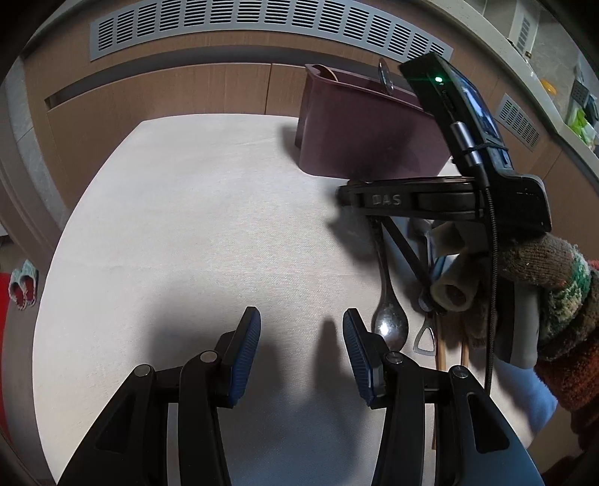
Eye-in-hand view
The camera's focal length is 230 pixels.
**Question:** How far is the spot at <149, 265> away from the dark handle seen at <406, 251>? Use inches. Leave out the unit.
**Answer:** 8.1

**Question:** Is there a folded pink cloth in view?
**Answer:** no

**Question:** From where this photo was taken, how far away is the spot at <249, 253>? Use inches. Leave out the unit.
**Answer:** 6.5

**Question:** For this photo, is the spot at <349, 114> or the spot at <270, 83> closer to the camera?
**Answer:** spot at <349, 114>

